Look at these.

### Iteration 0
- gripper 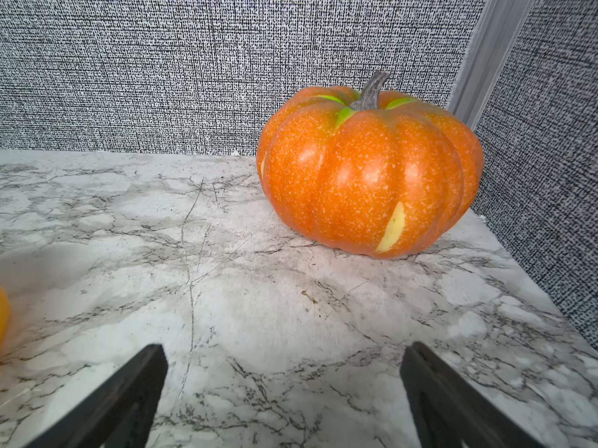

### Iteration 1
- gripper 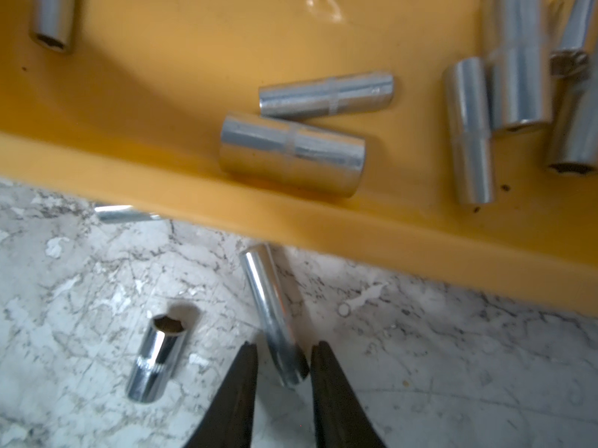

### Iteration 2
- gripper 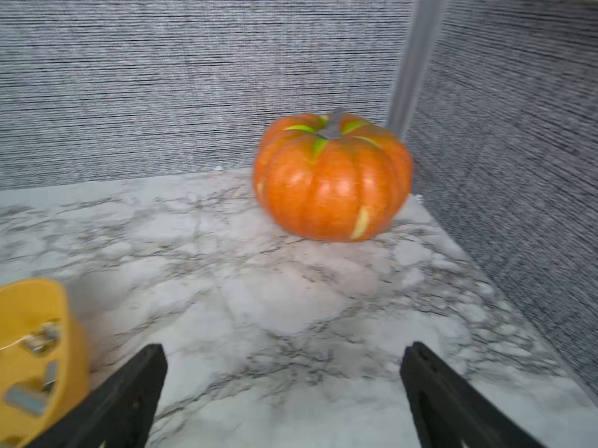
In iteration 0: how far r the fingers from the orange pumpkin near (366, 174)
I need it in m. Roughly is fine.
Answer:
0.14 meters
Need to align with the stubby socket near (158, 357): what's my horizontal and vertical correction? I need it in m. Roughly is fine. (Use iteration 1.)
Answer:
left: 0.05 meters; up: 0.01 meters
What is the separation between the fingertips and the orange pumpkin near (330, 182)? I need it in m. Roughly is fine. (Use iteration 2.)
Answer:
0.22 meters
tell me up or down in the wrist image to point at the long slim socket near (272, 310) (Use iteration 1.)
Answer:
up
